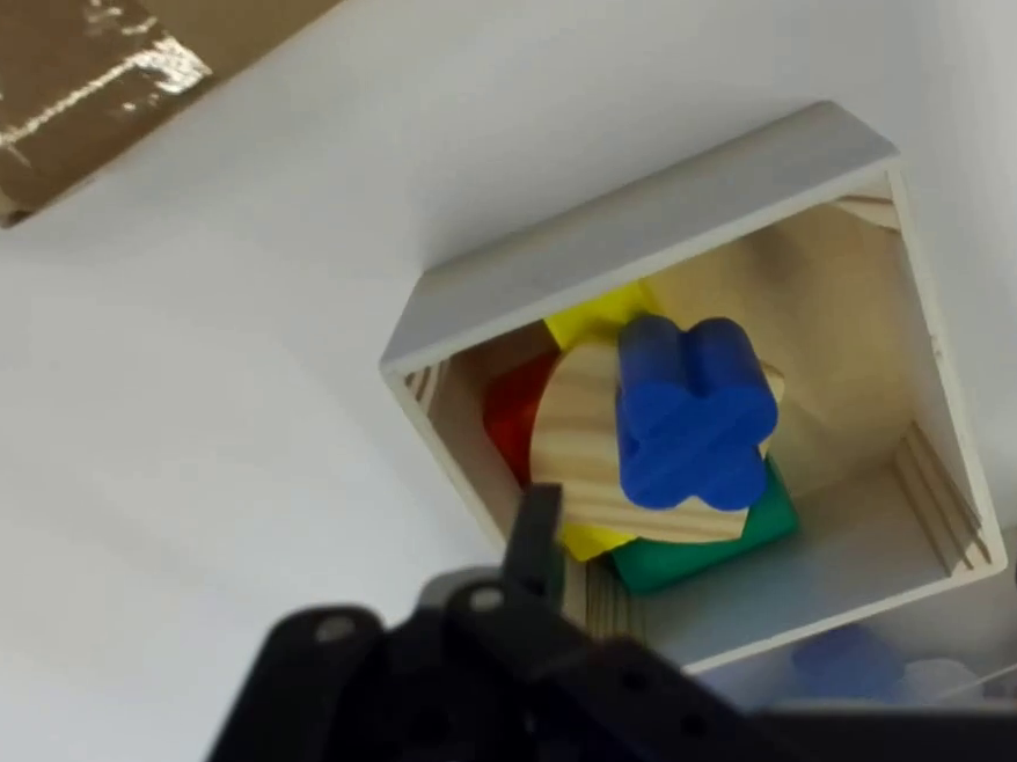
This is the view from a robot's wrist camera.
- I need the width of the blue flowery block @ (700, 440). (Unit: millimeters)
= 39
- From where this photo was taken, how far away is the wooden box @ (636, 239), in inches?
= 8
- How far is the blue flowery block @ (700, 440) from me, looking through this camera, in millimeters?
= 205
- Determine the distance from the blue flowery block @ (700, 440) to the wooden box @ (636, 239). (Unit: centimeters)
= 5
